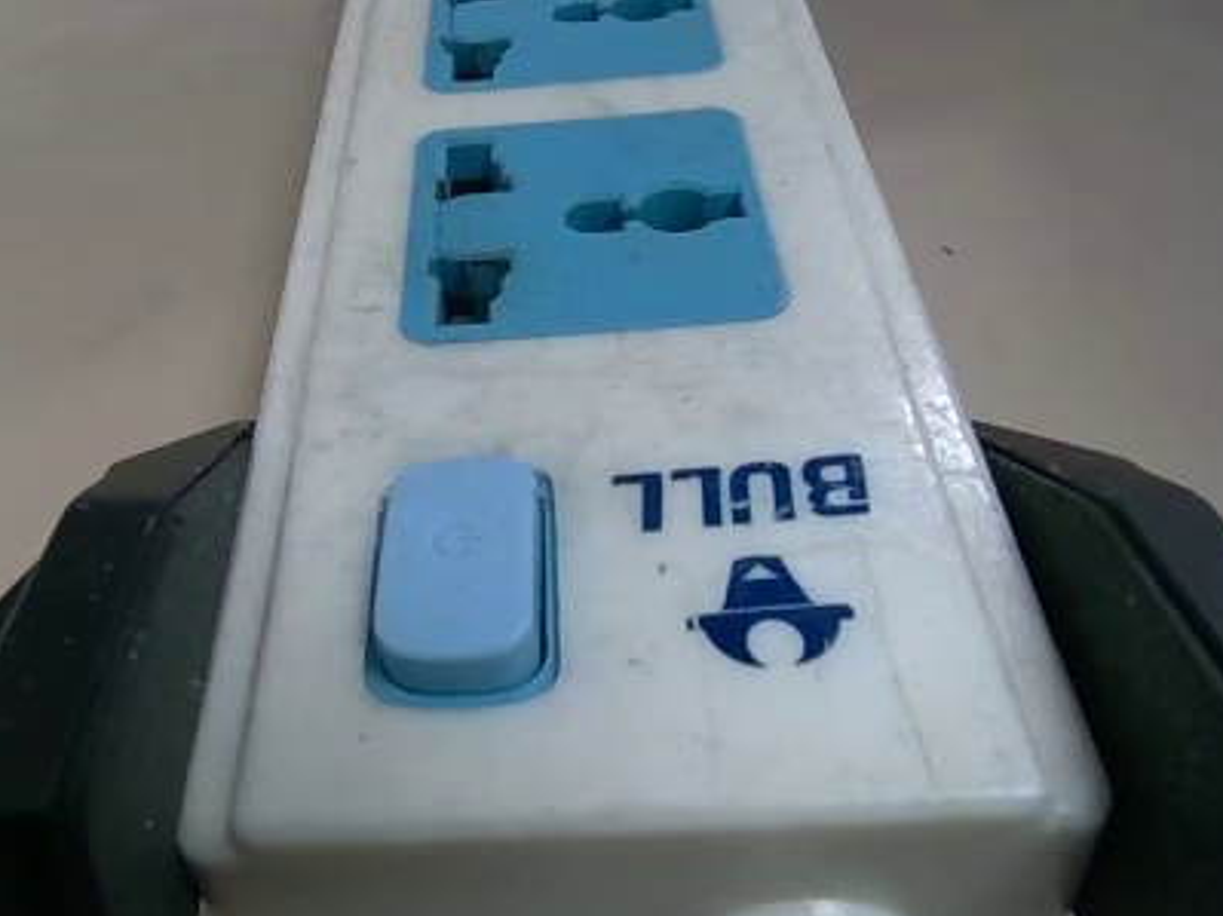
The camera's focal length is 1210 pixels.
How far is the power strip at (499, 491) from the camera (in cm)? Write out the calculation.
Actual size ≈ 5.7 cm
Edges: (229, 592), (930, 332)
Size in pixels = √((930 − 229)² + (592 − 332)²) = 748 px
Depth = focal length × actual size ÷ size in pixels = 1210 × 5.7 ÷ 748 = 9.2 cm
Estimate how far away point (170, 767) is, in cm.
7.2
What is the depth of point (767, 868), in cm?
7.1
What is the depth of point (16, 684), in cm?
6.7
